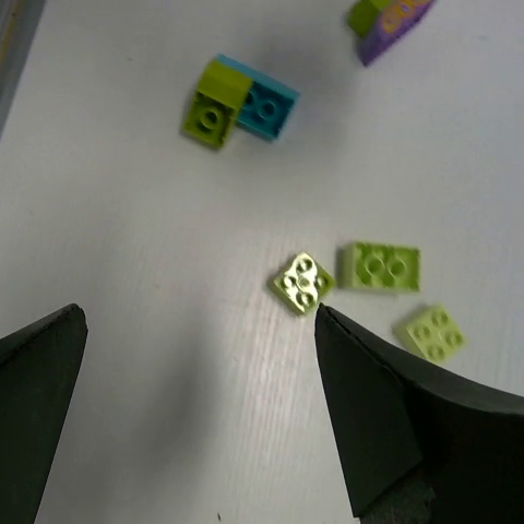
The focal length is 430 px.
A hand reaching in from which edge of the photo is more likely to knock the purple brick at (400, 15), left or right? right
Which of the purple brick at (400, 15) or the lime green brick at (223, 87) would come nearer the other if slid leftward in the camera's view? the purple brick
